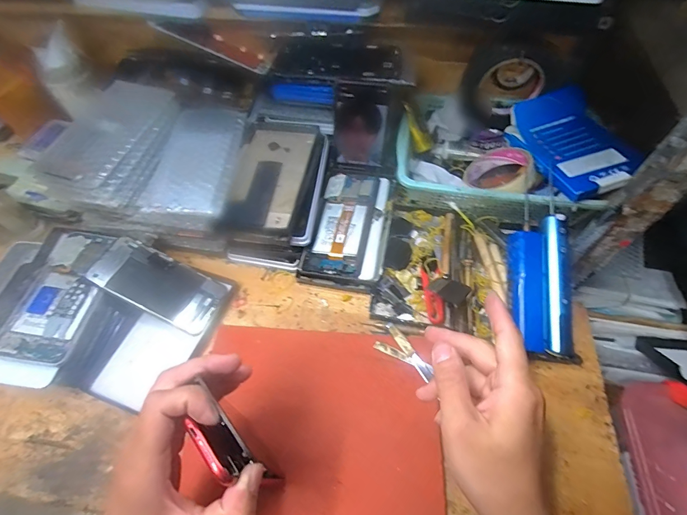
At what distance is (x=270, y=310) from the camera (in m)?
0.443

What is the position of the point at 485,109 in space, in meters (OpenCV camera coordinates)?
(0.200, -0.209, 0.504)

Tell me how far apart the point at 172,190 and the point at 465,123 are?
0.409m

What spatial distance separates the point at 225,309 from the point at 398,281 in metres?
0.218

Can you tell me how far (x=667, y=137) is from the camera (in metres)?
0.286

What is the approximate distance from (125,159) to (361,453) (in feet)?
1.347

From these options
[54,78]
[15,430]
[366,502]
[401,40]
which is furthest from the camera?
[54,78]

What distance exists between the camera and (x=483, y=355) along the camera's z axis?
29.3 cm

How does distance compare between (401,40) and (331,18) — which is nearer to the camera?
(331,18)

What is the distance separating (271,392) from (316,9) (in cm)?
42.8

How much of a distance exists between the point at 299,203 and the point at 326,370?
0.642 ft

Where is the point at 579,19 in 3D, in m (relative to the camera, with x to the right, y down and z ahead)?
(0.272, -0.275, 0.413)

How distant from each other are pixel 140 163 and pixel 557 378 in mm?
533

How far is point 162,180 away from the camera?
417 mm

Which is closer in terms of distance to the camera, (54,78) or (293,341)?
(293,341)

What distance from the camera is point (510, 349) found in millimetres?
261

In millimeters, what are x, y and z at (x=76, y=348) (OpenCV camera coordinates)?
(-282, 96, 379)

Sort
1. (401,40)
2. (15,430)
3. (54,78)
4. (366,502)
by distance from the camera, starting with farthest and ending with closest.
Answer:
(54,78)
(401,40)
(15,430)
(366,502)

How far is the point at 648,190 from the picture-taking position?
0.304m

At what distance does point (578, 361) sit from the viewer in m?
0.394

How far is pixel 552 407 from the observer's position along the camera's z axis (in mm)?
372

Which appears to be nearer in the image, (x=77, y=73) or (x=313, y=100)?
(x=313, y=100)

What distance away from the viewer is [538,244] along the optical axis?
398 millimetres
